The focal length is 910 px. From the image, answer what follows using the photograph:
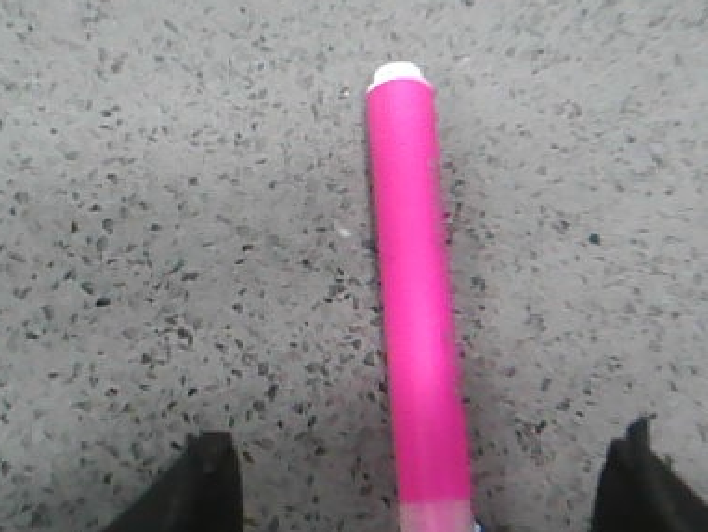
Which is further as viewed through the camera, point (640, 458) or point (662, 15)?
point (662, 15)

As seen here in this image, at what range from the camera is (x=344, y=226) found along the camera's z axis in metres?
0.21

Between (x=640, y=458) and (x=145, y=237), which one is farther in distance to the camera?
(x=145, y=237)

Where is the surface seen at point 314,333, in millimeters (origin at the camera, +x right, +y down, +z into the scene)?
(-8, 15, 203)

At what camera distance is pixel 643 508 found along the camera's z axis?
0.09 metres

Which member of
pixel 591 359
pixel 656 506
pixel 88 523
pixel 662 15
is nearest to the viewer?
pixel 656 506

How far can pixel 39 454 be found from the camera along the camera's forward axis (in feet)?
0.62

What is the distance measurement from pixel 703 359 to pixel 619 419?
0.03 metres

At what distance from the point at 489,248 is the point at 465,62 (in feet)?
0.16

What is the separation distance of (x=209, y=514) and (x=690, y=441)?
0.14 metres

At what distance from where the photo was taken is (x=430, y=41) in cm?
22.3

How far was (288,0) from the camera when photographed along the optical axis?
0.22 m

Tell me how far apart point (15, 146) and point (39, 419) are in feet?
0.19

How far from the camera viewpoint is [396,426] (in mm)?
191

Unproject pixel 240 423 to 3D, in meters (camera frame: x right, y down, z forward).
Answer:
(-0.024, 0.033, 0.196)

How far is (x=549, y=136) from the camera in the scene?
0.22 m

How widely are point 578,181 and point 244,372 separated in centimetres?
9.1

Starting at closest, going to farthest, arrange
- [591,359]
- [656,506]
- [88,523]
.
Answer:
[656,506], [88,523], [591,359]

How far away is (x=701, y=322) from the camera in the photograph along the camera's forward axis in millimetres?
214

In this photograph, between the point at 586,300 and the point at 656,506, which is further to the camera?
the point at 586,300

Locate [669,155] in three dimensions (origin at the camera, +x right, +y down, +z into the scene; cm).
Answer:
(7.9, -2.8, 22.4)

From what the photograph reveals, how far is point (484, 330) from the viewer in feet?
0.68

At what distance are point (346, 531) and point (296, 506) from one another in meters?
0.01
